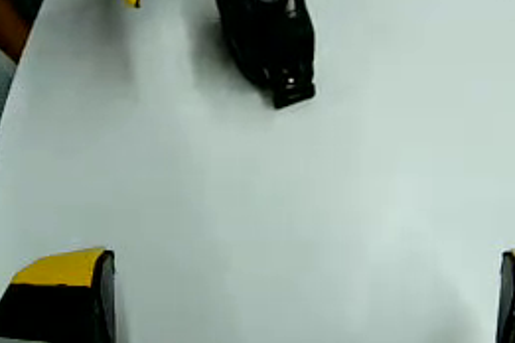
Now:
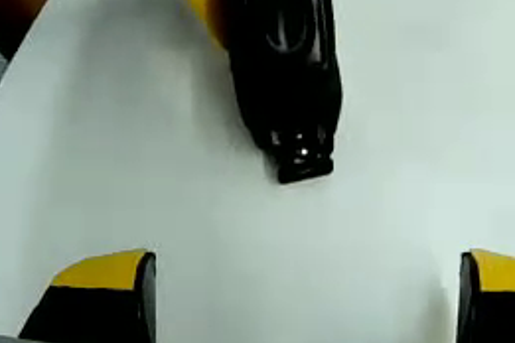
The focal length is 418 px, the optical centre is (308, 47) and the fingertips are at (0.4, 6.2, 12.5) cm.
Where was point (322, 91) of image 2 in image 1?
[299, 32]
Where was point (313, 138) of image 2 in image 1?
[297, 71]
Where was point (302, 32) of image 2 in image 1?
out of view
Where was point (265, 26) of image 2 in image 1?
out of view
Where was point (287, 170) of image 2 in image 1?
[280, 96]
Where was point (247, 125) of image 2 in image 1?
[241, 70]
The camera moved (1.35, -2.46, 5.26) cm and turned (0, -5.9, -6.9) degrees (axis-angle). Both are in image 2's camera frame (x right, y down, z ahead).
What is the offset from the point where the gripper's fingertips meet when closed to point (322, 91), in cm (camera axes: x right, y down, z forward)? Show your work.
In image 1: (299, 32)
Lens distortion: small
With the camera's turn undone = (299, 32) rotated by (0, 5.9, 6.9) degrees = (344, 34)
Parallax in y = 34 − 91 = -57 px
Pixels from centre = 34 − 47 = -13 px
Depth = (focal length × move down − pixels from centre × move ahead) / parallax = (418 × (-2.46) − (-13) × 5.26) / (-57) = (-1028.28 − (-68.38)) / (-57) = -959.9 / (-57) = 16.8 cm
Right of the camera = (x − centre x) × depth / focal length = (322 − 308) × 16.8 / 418 = 0.6 cm
Down from the camera = (y − centre y) × depth / focal length = (91 − 47) × 16.8 / 418 = 1.8 cm
From the fingertips = (right, down, depth) − fingertips = (0.6, 1.8, 16.8) − (0.4, 6.2, 12.5) = (0.2, -4.4, 4.3) cm
Would closing now pinch that exact spot? no
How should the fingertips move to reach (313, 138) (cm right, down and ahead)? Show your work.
In image 1: (297, 71)
Lens distortion: small
With the camera's turn undone = (297, 71) rotated by (0, 5.9, 6.9) degrees = (337, 72)
Parallax in y = 72 − 138 = -66 px
Pixels from centre = 72 − 47 = 25 px
Depth = (focal length × move down − pixels from centre × move ahead) / parallax = (418 × (-2.46) − 25 × 5.26) / (-66) = (-1028.28 − 131.5) / (-66) = -1159.78 / (-66) = 17.6 cm
Right of the camera = (x − centre x) × depth / focal length = (313 − 308) × 17.6 / 418 = 0.2 cm
Down from the camera = (y − centre y) × depth / focal length = (138 − 47) × 17.6 / 418 = 3.8 cm
From the fingertips = (right, down, depth) − fingertips = (0.2, 3.8, 17.6) − (0.4, 6.2, 12.5) = (-0.2, -2.4, 5.1) cm
Would closing now pinch that exact spot? no
